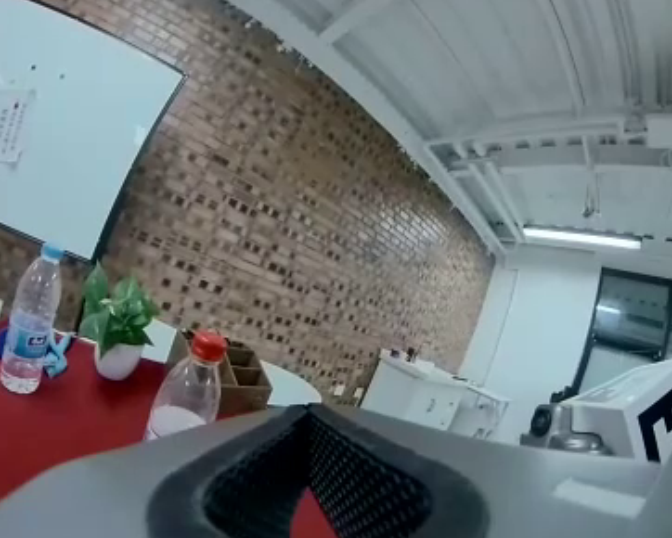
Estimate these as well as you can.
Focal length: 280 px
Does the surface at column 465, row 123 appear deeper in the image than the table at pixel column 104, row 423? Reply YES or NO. YES
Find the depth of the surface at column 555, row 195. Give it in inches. Approx. 103.6 in
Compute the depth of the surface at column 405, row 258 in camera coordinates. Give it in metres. Approx. 2.559 m
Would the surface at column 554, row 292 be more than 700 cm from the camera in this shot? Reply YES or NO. NO
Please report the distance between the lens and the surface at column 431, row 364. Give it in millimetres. Approx. 3006 mm
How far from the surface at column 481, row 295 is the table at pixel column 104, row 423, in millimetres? Approx. 4177 mm
